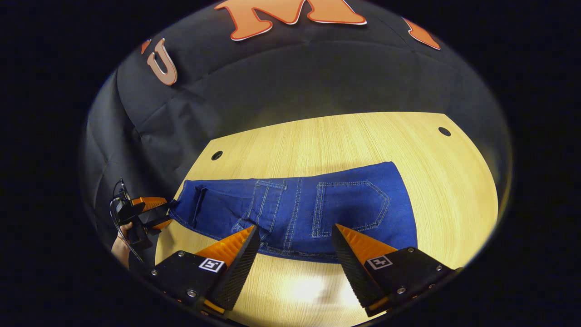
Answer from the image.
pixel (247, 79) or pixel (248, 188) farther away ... pixel (247, 79)
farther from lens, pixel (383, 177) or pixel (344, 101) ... pixel (344, 101)
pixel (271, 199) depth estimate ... 0.27 meters
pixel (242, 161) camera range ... 0.47 meters
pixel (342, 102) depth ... 0.43 meters
